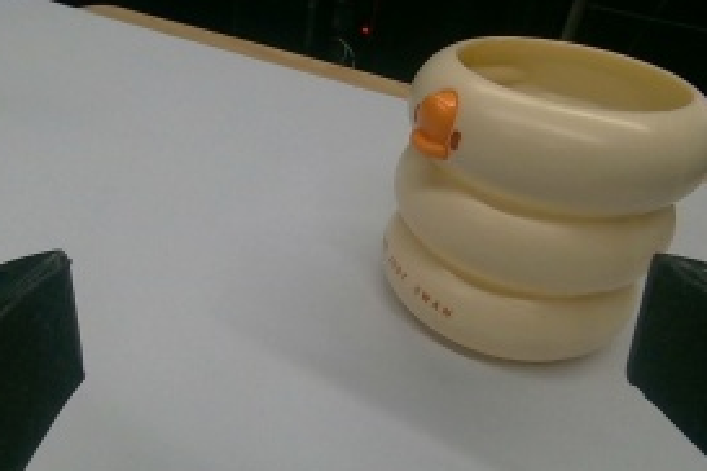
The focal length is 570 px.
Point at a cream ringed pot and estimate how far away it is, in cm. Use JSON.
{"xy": [550, 190], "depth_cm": 16.9}
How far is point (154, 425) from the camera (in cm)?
18.1
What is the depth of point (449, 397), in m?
0.199
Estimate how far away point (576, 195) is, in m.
0.168
